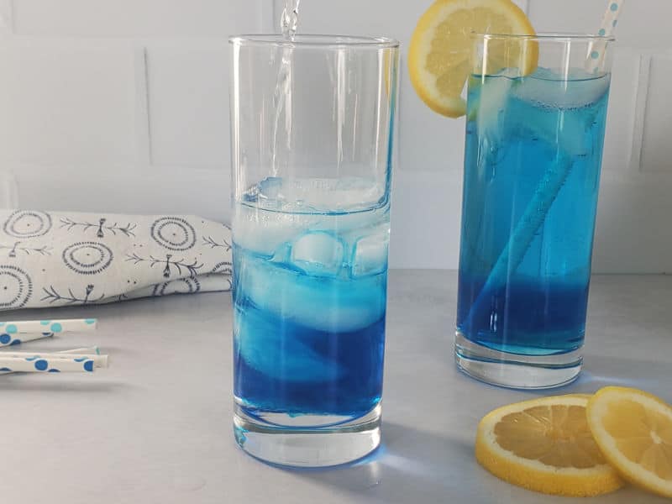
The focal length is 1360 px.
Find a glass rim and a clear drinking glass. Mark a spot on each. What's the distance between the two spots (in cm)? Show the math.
Glass rim: pixel (314, 40), depth ≈ 50.1 cm
Clear drinking glass: pixel (311, 244), depth ≈ 50.7 cm
Offset in the image plane ≈ 7.5 cm
Depth offset = 50.7 - 50.1 = 0.6 cm
Total distance = √(offset in the image plane² + depth offset²) = √(7.5² + 0.6²) = 7.5 cm
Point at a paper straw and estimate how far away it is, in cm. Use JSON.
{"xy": [543, 189], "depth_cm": 58.6}
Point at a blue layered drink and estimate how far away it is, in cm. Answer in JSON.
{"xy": [530, 214], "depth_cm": 59.0}
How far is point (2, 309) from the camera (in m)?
0.710
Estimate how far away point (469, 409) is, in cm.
58.9
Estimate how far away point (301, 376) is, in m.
0.516
